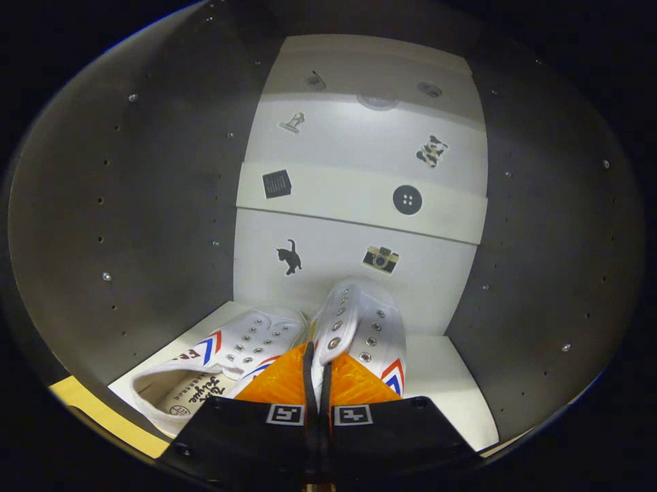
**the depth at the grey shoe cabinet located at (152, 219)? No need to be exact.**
around 6 inches

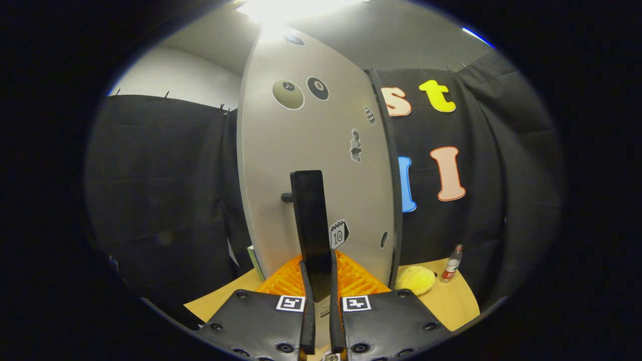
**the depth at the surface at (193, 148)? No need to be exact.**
around 32 inches

